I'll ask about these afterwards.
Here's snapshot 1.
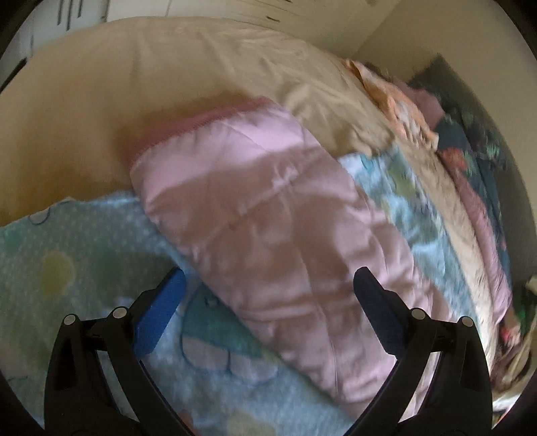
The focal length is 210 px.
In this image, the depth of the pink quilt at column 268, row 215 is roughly 119 mm.
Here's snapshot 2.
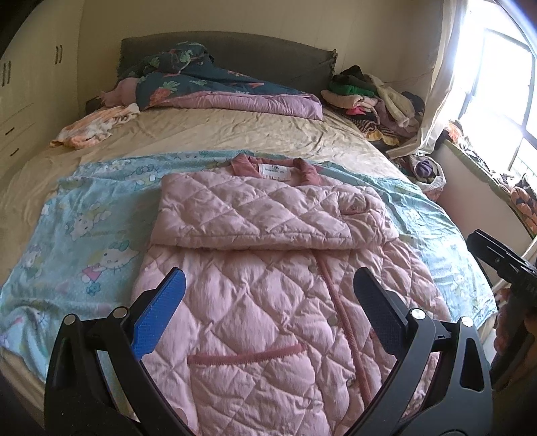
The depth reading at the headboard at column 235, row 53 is 1447 mm.
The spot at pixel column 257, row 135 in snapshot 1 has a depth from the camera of 142 mm.
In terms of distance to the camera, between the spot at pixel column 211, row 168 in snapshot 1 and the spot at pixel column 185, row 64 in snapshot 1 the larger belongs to the spot at pixel column 185, row 64 in snapshot 1.
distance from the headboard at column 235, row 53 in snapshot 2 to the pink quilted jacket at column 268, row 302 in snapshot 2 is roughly 1982 mm
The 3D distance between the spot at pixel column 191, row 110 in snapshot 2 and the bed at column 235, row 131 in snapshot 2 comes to 417 mm.
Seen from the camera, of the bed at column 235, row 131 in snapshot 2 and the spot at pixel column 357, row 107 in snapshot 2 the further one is the spot at pixel column 357, row 107 in snapshot 2.
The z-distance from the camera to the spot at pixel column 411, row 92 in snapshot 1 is 902 mm.
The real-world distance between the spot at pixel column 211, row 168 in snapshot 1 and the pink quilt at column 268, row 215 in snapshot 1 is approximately 45 mm.
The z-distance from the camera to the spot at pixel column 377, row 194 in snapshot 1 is 217 mm.
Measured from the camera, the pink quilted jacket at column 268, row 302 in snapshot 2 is 262 mm away.
